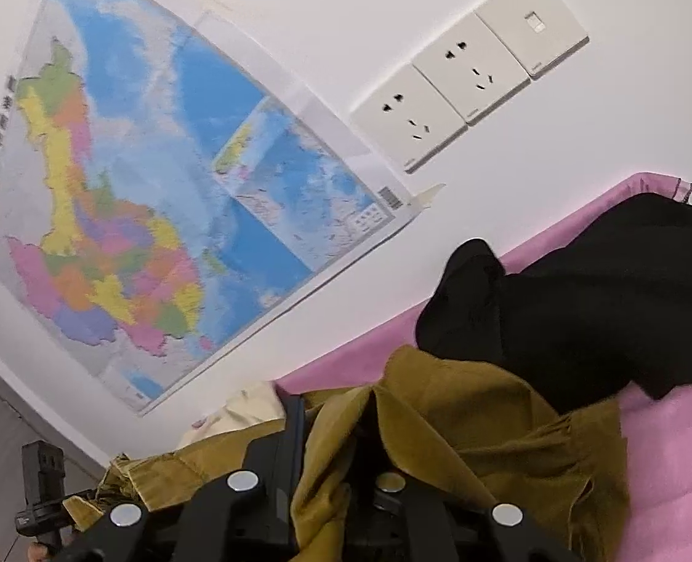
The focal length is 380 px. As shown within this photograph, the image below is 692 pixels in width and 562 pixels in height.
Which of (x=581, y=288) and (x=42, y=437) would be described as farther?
(x=42, y=437)

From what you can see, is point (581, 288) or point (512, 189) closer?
point (581, 288)

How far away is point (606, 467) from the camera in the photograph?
164 millimetres

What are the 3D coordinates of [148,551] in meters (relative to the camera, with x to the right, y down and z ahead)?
(-0.039, 0.054, 0.054)

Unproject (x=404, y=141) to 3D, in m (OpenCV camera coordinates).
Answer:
(0.063, -0.147, 0.380)

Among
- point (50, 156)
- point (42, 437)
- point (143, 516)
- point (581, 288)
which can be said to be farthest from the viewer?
point (42, 437)

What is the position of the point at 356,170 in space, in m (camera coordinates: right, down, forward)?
(0.013, -0.123, 0.413)

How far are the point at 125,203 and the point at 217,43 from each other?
28.9cm

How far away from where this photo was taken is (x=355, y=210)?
44.3 centimetres

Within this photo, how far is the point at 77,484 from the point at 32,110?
1527mm

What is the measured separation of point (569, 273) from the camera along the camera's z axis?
0.313m

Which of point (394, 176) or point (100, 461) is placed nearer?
point (394, 176)

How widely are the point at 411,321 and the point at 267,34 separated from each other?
38.8 cm

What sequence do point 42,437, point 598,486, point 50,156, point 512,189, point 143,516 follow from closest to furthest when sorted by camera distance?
point 143,516 < point 598,486 < point 512,189 < point 50,156 < point 42,437

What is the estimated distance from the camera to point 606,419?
0.182m

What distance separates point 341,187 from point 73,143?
1.391 ft

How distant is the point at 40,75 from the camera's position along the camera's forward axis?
0.382 meters

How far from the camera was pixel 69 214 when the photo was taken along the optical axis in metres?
0.541

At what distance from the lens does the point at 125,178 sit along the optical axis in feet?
1.559

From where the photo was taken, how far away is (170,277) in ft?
1.888

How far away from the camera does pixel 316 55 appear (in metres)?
0.341

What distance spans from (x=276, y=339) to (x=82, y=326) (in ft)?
1.762

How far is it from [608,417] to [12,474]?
1.903 meters
